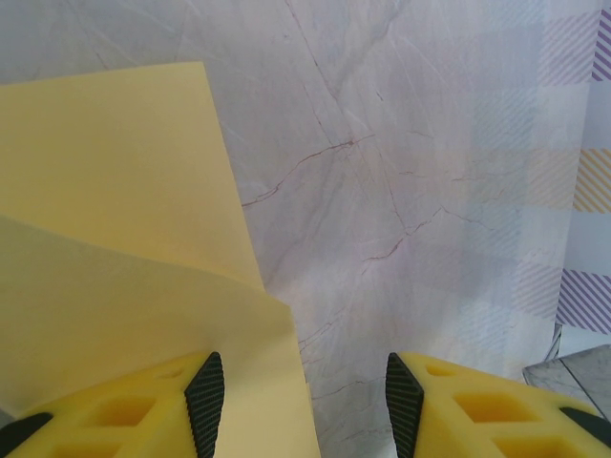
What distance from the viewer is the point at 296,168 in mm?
109

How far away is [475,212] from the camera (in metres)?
0.223

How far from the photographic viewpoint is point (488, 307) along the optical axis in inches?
10.66

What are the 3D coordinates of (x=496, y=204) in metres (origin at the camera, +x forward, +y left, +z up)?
(0.251, -0.133, 0.017)

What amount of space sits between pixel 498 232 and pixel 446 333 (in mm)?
93

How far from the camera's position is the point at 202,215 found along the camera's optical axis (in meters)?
0.089

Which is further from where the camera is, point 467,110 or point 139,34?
point 467,110

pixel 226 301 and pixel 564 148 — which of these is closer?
pixel 226 301

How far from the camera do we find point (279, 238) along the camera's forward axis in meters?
0.108

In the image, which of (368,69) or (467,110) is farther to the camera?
(467,110)

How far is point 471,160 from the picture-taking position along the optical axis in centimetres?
20.6

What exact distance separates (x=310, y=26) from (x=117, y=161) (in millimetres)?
67

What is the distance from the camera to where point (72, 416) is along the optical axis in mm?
61

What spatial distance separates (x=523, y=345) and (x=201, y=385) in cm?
41.1

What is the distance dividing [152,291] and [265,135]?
0.158 ft

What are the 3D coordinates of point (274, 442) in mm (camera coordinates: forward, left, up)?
(120, 8, -68)

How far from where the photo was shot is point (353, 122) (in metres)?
0.125

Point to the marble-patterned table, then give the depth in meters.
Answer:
(430,143), 0.168 meters
